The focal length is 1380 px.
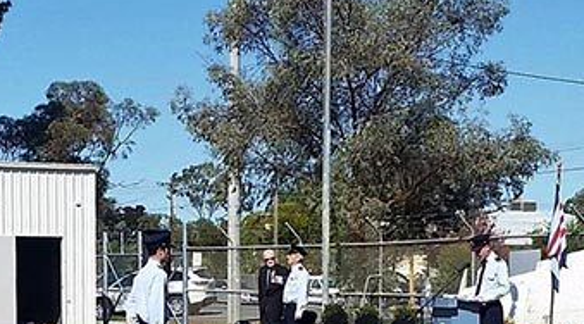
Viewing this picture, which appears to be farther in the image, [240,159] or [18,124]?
[18,124]

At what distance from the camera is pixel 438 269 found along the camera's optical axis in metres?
28.1

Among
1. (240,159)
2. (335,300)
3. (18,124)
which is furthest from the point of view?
(18,124)

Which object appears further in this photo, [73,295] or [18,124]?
[18,124]

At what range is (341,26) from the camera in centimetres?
3326

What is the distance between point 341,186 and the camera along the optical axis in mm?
33647

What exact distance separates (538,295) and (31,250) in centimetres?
1406

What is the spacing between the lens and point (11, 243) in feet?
99.5

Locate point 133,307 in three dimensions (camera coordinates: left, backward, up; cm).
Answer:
(160, -1386, -147)

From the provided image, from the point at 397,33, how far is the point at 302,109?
9.67ft

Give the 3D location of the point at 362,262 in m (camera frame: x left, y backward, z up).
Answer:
(-1.51, -29.73, -2.17)

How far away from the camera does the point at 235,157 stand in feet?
112

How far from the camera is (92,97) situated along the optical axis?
182 feet

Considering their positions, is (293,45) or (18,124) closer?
(293,45)

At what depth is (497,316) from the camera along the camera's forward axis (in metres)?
18.2

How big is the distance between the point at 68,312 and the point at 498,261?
15.5m

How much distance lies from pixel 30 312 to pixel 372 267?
9.09 meters

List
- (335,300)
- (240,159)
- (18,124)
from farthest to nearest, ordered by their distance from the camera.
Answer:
(18,124)
(240,159)
(335,300)

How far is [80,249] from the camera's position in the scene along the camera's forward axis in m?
31.6

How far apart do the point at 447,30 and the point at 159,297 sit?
2099 cm

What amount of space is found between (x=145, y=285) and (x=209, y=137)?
21.0 m

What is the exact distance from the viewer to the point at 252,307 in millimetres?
40304

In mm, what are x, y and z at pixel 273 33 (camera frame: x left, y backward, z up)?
(466, -33646, 3126)
